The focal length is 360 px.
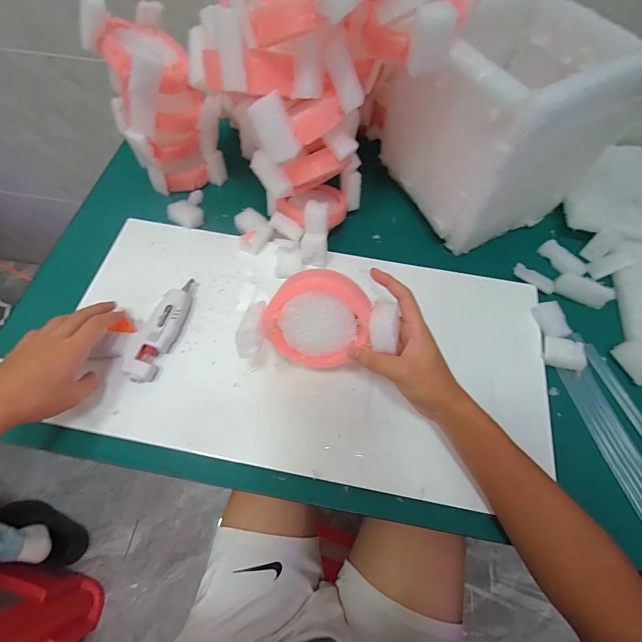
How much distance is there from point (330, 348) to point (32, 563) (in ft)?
3.376

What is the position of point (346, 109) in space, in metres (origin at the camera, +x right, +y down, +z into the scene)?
(0.028, -0.229, 0.395)

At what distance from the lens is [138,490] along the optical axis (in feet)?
3.556

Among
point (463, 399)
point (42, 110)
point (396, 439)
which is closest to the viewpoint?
point (463, 399)

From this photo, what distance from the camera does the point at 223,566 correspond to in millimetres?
459

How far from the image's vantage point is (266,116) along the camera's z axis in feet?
1.231

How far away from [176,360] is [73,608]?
88.9cm

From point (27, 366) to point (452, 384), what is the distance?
1.324ft

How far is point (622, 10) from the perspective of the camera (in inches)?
20.47

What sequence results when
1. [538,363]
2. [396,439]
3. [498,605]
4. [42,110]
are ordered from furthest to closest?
[498,605] → [42,110] → [538,363] → [396,439]

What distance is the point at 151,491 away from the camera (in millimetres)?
1077

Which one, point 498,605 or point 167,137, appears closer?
point 167,137

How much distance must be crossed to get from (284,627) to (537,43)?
2.670 feet

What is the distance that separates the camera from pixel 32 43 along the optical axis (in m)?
0.677

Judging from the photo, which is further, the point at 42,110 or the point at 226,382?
the point at 42,110

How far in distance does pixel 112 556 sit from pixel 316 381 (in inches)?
39.81

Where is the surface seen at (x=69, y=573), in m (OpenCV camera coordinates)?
(-0.648, 0.651, 0.936)

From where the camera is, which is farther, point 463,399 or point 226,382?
point 226,382

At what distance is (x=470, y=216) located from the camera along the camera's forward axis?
472mm

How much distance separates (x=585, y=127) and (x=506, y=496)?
430mm

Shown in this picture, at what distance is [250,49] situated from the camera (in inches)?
13.58

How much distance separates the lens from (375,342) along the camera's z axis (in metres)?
0.349

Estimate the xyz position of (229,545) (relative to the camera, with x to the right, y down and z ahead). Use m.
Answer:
(-0.117, 0.286, 0.463)
